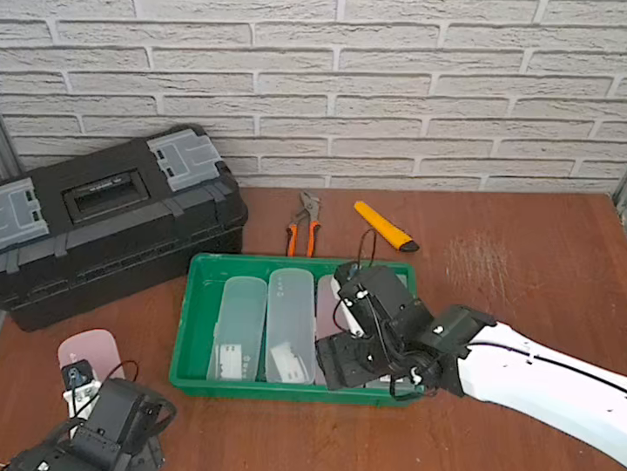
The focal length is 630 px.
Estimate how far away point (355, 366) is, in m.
0.773
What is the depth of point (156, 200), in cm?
97.7
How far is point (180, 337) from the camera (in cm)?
95.5
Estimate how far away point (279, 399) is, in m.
0.961
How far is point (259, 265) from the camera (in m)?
1.059
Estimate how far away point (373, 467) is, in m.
0.897
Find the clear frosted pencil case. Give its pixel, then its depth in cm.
(234, 355), 98.4 cm
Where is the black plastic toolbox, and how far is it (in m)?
(48, 239), 0.928 m
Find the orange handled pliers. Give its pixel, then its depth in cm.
(312, 204), 120.5 cm
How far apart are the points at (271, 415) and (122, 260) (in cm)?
33.3
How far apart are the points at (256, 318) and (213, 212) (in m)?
0.189
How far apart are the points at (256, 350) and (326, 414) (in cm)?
14.8
